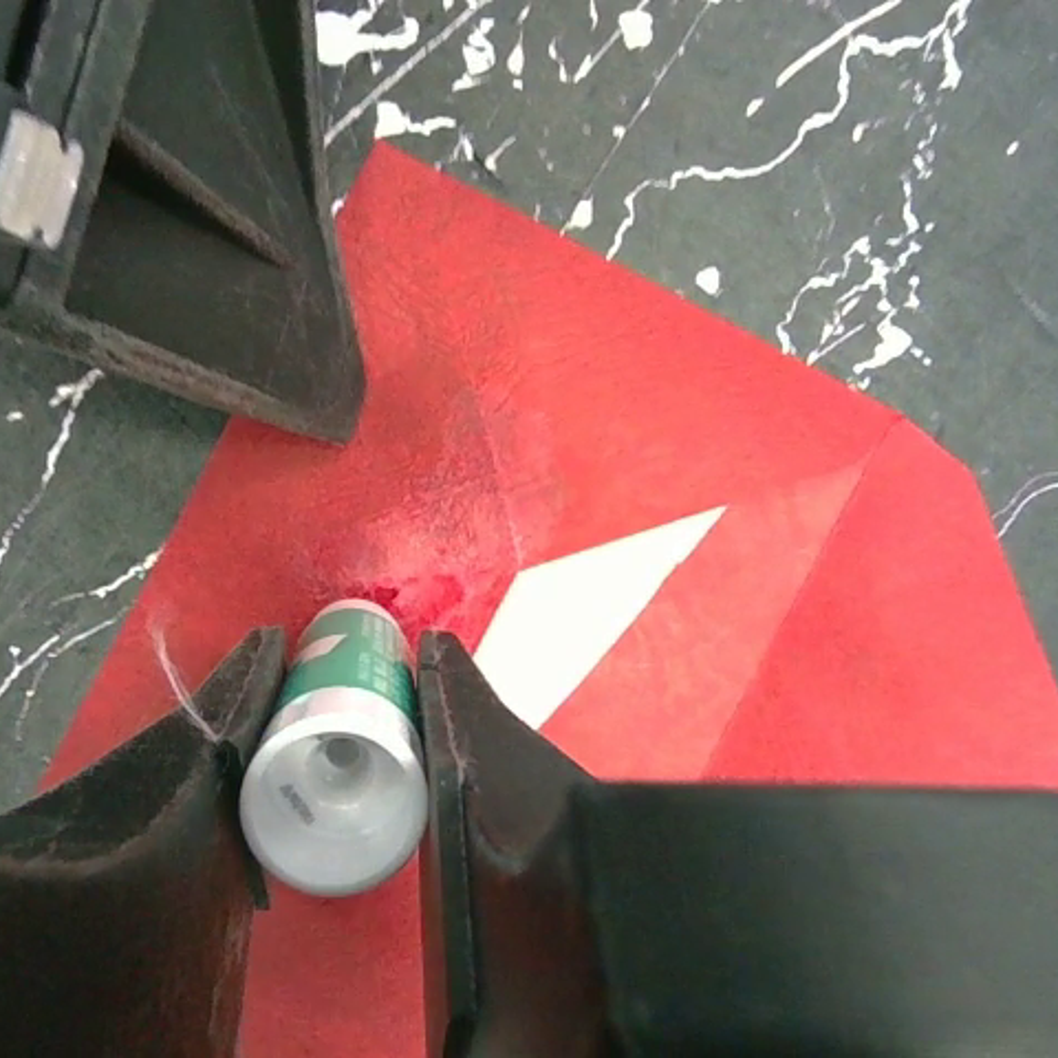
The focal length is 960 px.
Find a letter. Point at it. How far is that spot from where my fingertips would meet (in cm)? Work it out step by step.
Where the fingertips would meet: pixel (350, 652), depth ≈ 14.9 cm
Letter: pixel (594, 611), depth ≈ 17.8 cm
Ahead = object depth − fingertip depth = 17.8 − 14.9 = 2.9 cm
Right of the fingertips ≈ 4.4 cm
Down from the fingertips ≈ -0.4 cm
Distance = √(ahead² + right² + down²) = √(2.9² + 4.4² + (-0.4)²) = 5.3 cm
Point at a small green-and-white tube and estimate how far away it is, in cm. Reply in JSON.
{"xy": [340, 757], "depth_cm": 11.0}
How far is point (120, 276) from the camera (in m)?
0.12
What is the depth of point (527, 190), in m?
0.18
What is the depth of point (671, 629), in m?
0.18
